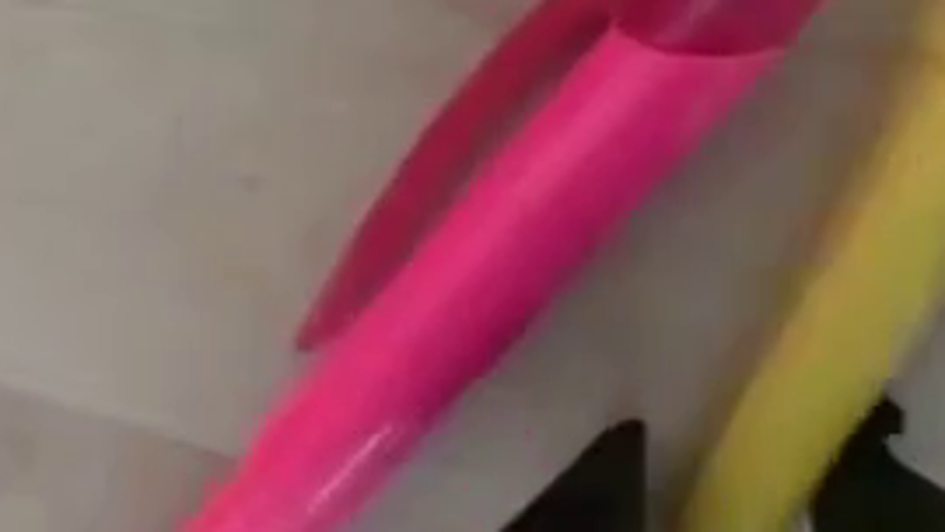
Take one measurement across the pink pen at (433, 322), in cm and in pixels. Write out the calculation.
Real size ≈ 1.7 cm
Edge pixels: (347, 243), (489, 373)
Size in pixels = sqrt((489 - 347)^2 + (373 - 243)^2) = 193 px
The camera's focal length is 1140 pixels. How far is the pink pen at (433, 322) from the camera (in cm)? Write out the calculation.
Depth = focal length * real size / size in pixels = 1140 * 1.7 / 193 = 10.0 cm
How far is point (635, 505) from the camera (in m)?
0.09
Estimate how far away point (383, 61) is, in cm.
9.4
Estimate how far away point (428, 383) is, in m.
0.10
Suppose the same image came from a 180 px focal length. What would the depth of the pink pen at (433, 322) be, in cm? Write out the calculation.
Depth = focal length * real size / size in pixels = 180 * 1.7 / 193 = 1.6 cm
